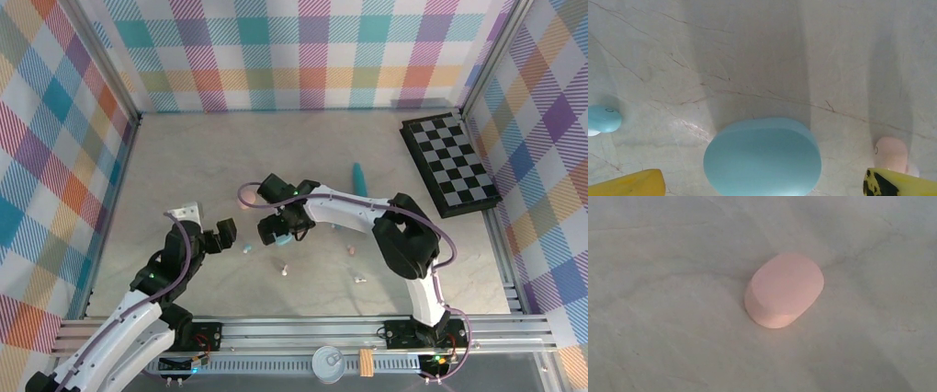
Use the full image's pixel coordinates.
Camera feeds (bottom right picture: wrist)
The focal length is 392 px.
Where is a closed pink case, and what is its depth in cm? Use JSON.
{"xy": [783, 290], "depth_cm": 25.6}
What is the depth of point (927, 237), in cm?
36.6
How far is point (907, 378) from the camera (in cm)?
27.6
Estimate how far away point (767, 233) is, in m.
0.314
